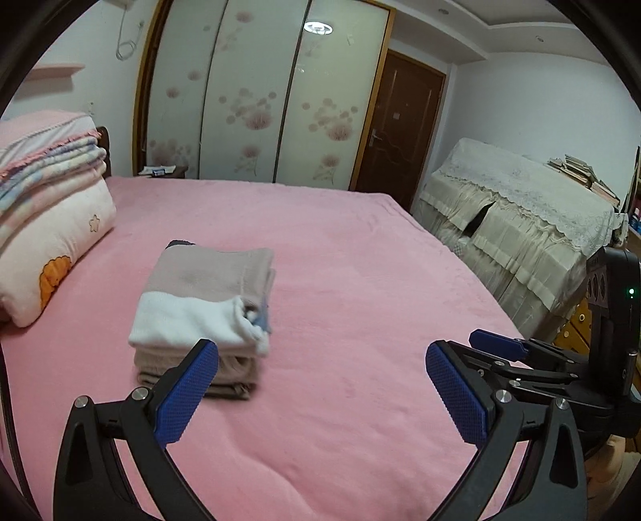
Is distance camera to the pink bed at (361, 256) smaller than 60 centimetres? Reply YES or NO.

NO

The surface at (364, 63) and the surface at (256, 312): which is further from the camera?

surface at (364, 63)

From the viewpoint of this shot, is the surface at (486, 206) under 300 centimetres away? Reply YES or NO.

YES

How far is the surface at (229, 428) from where the picture was taken? Report lengths in centimeters. Leave out the unit.

31.9

